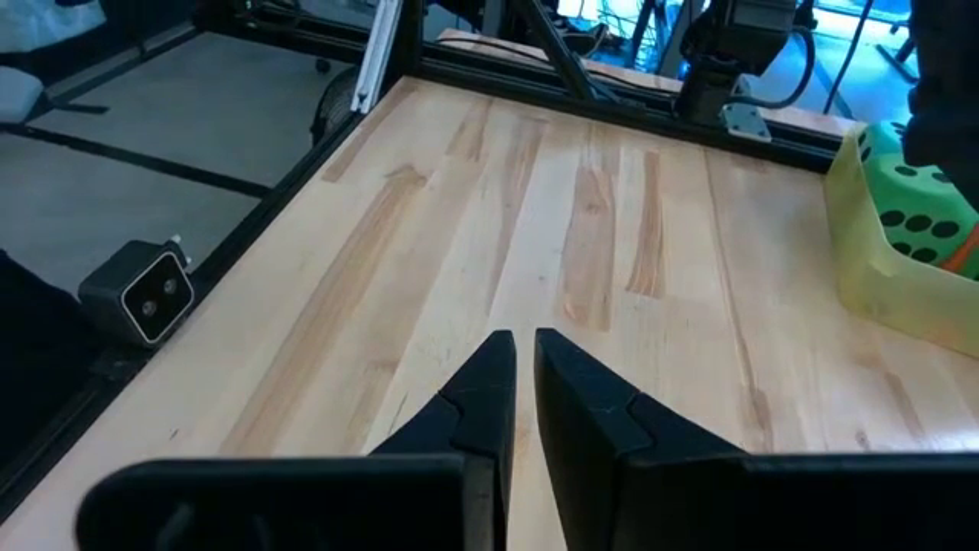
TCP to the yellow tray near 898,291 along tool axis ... 26 centimeters
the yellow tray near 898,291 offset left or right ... 31 centimeters right
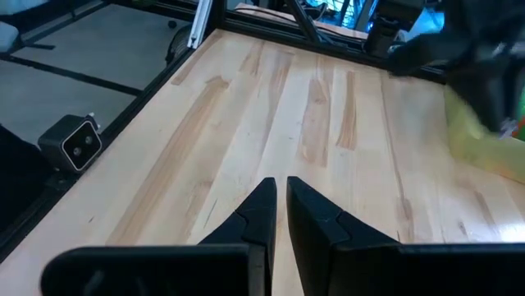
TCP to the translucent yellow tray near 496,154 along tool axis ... 25 centimeters
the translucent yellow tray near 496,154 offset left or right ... 33 centimeters right
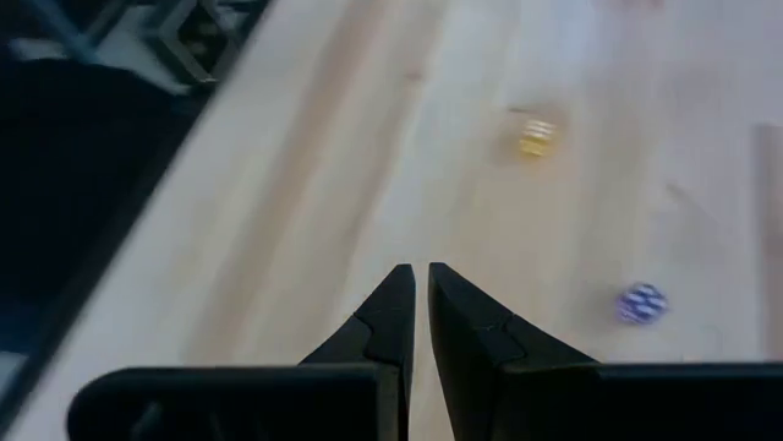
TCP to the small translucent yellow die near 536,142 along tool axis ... 12 centimeters
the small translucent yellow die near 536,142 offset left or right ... 7 centimeters right
